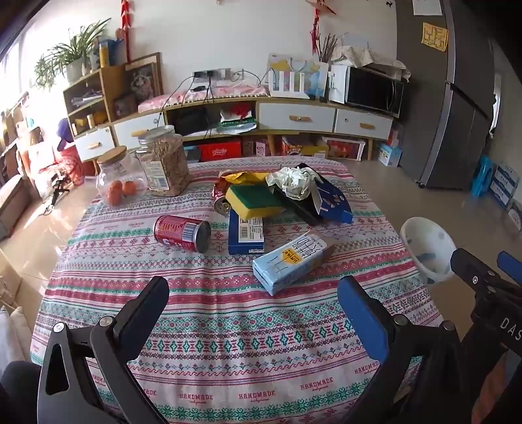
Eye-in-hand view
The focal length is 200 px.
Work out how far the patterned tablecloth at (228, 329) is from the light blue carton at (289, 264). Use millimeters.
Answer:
Around 124 mm
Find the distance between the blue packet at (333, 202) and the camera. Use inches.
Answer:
Around 13.7 in
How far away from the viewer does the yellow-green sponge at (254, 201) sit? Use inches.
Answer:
Around 13.7 in
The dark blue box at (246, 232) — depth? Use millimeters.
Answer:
Around 343 mm
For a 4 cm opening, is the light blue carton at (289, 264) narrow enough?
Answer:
Nope
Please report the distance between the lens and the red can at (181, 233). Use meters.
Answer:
Around 0.305 m
